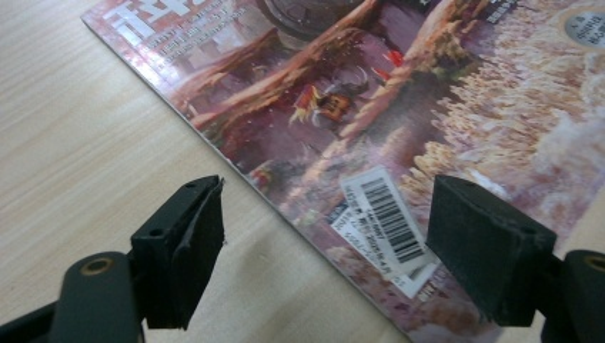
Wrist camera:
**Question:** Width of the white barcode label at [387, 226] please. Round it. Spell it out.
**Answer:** two centimetres

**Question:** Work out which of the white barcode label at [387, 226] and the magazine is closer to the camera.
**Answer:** the white barcode label

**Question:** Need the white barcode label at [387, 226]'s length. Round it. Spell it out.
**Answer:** four centimetres

